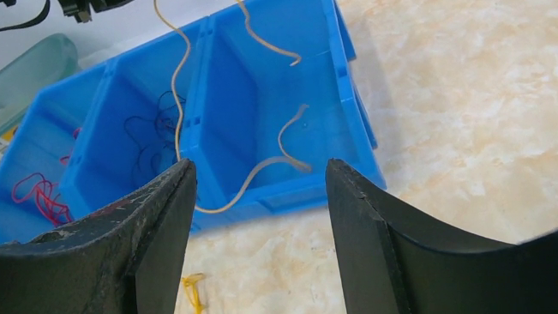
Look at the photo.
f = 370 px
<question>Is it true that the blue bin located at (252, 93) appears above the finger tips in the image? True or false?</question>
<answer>true</answer>
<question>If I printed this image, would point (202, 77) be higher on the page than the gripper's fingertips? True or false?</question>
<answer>true</answer>
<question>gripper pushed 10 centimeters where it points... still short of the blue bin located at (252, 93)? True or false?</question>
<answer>true</answer>
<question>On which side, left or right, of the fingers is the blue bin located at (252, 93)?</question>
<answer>left</answer>
